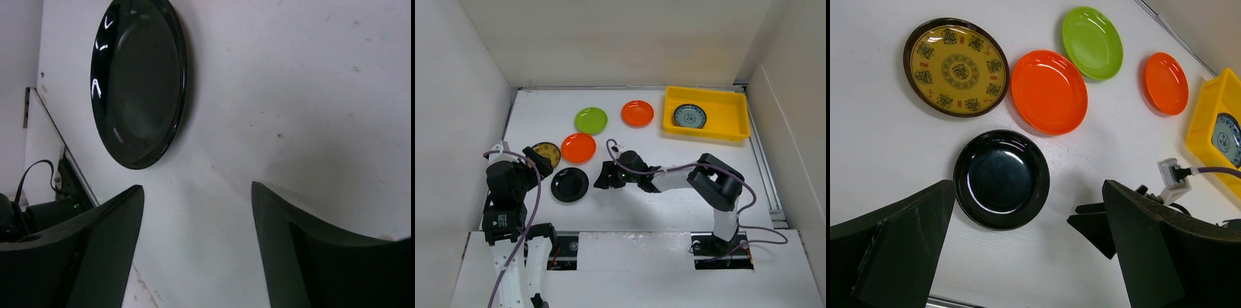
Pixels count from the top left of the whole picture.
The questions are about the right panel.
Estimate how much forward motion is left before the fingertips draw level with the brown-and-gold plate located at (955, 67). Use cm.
25.6 cm

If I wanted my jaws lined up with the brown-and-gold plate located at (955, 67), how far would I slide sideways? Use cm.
left 11.4 cm

